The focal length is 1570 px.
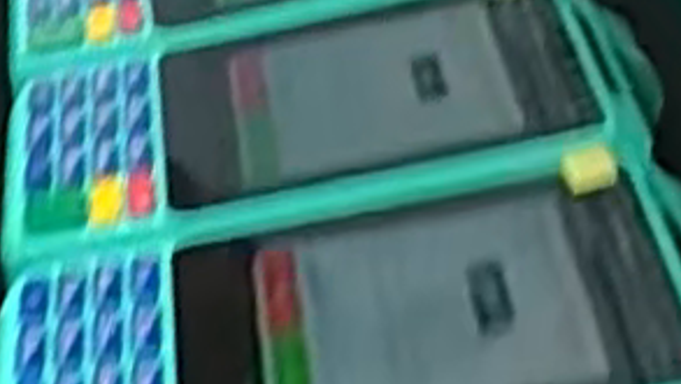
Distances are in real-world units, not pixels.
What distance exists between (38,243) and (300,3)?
0.319ft

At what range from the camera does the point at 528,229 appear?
13.08 inches

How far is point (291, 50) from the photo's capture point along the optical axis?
39.6 centimetres

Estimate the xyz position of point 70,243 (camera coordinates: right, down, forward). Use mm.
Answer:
(-61, 12, 351)

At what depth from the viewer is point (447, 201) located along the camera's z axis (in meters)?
0.339

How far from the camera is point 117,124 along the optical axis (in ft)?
1.253

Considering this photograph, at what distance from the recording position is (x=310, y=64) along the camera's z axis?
398 millimetres

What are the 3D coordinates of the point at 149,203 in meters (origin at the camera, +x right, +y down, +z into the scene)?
(-0.043, 0.003, 0.353)

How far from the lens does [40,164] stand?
37.7cm

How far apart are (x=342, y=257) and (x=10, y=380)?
75 millimetres

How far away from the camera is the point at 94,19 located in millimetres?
418

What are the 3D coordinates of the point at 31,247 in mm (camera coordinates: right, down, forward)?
(-70, 13, 352)

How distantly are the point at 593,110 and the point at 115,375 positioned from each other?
120 mm

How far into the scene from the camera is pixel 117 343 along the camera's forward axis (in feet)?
1.073

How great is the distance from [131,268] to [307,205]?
42 mm

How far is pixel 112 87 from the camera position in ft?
1.269

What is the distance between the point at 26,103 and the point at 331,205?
0.089 meters
